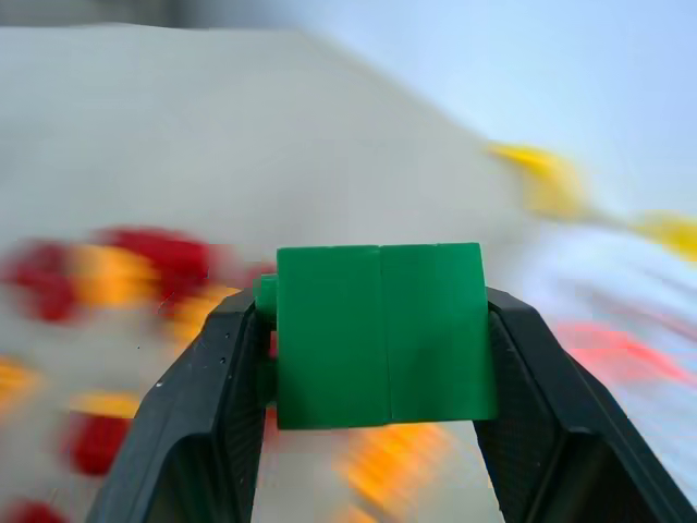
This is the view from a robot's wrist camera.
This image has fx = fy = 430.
Is the green block at (x=433, y=291) more than 1.7 in wide, edge to edge? Write 1 for yes and 0 for no. -> 0
